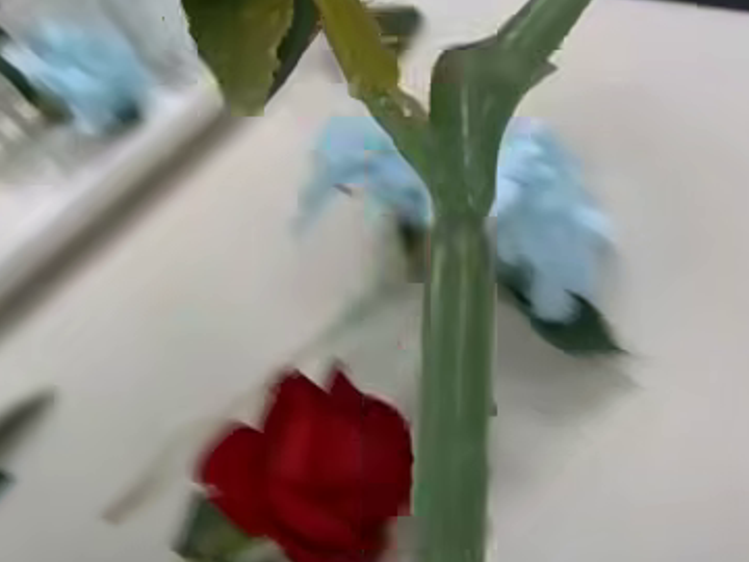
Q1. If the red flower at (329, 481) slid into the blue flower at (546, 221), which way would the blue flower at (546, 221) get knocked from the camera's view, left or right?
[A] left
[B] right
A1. [B]

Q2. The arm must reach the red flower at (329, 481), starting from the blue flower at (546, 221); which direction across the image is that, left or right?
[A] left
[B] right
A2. [A]

